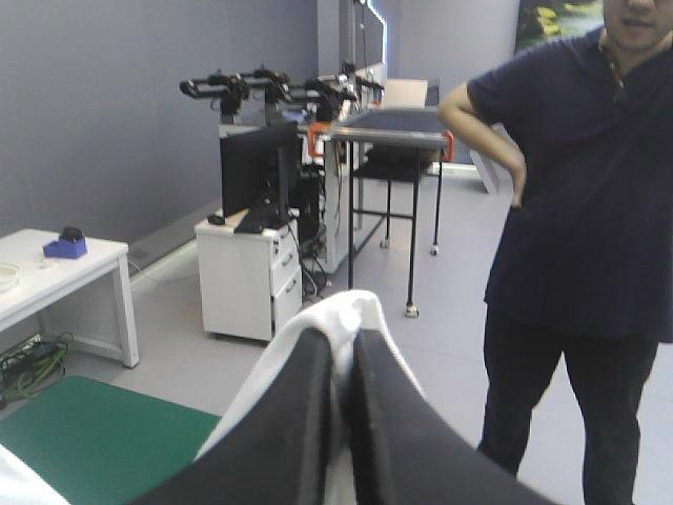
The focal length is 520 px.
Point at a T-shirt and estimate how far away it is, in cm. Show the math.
Location: (583, 262)
Edges: (570, 39), (570, 334)
Size in the image = 334 − 39 = 295 px
Physical size ≈ 61.3 cm
Distance = focal length × physical size ÷ size in the image = 520 × 61.3 ÷ 295 = 108.1 cm
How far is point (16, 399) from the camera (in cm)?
216.1
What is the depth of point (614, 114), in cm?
98.2
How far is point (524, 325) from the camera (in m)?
1.23
